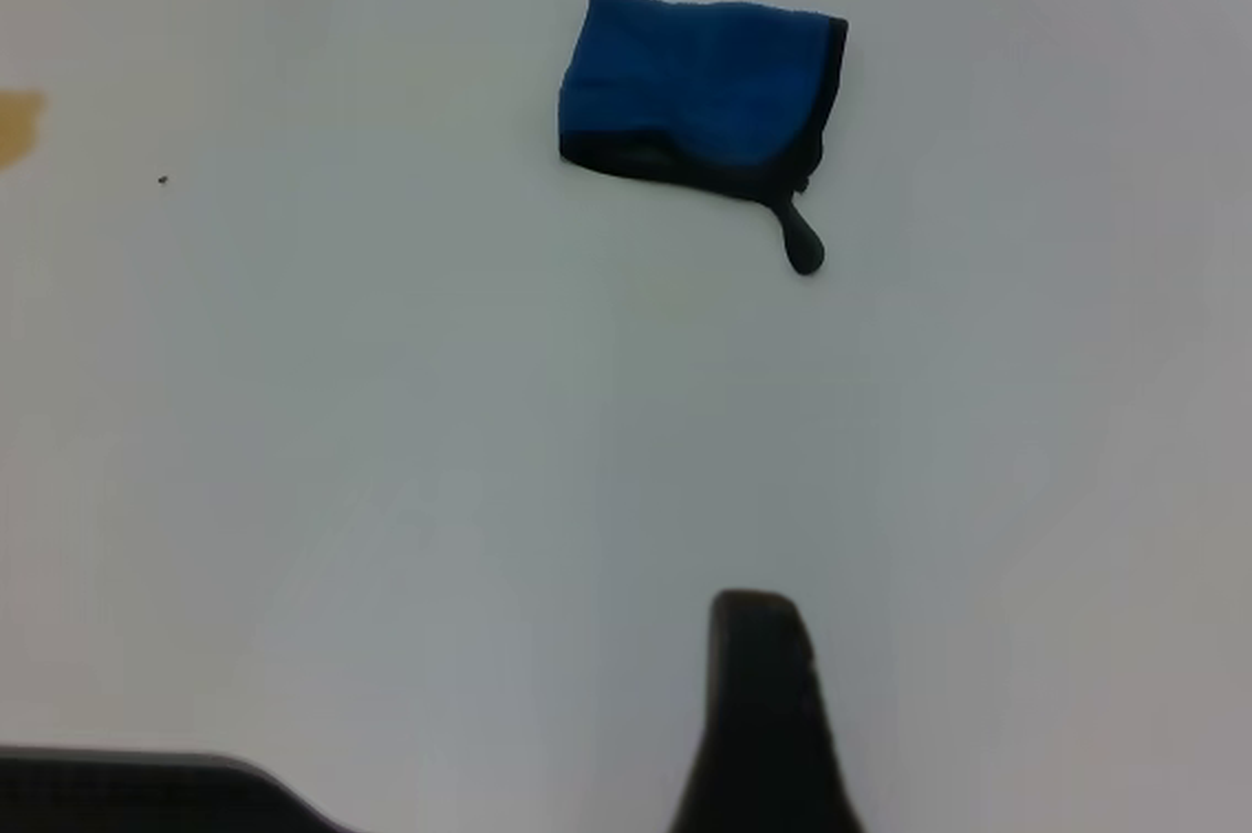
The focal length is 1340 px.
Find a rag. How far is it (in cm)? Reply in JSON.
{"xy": [702, 93], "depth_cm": 59.7}
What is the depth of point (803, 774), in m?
0.095
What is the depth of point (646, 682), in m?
0.475
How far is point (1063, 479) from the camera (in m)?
0.516
